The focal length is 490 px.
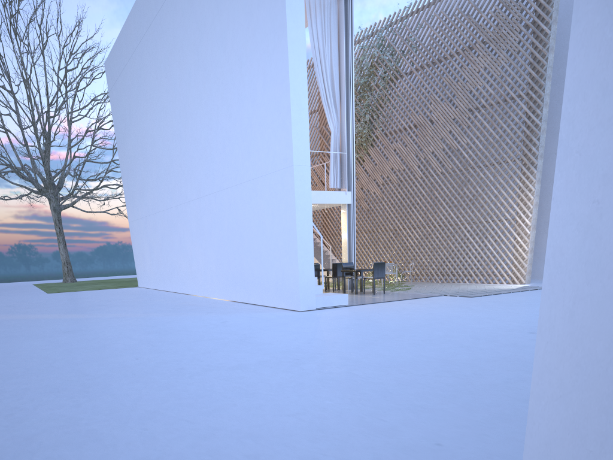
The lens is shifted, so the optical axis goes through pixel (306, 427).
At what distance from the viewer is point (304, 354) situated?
9.98ft

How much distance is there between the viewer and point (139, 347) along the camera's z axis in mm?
3585

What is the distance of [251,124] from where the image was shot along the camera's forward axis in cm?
530

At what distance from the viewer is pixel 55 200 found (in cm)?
1420

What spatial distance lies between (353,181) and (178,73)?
277 centimetres

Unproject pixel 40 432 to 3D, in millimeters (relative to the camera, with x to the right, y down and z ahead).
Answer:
(-1004, 17, 1859)

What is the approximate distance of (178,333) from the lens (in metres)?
4.12

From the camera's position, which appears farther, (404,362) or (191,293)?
(191,293)

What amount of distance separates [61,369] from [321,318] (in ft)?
7.92

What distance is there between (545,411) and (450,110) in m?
8.54

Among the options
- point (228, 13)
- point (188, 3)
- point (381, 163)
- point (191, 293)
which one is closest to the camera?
point (228, 13)

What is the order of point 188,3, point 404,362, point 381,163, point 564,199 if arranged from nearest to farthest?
1. point 564,199
2. point 404,362
3. point 188,3
4. point 381,163

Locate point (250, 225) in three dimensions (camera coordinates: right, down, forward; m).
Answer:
(-0.66, -2.39, 5.81)

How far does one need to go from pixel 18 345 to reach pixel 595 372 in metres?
4.25

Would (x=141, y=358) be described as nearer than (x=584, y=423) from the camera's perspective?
No

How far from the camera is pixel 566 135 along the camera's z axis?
0.60 meters

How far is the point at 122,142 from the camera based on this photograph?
10.0 metres

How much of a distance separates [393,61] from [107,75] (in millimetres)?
5850

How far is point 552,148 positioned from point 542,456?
8664mm

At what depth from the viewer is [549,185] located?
7.61 meters

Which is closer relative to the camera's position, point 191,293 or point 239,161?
point 239,161

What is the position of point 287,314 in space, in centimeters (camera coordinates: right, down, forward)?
(-20, -116, 505)

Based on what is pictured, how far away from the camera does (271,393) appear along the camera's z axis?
2.24 metres
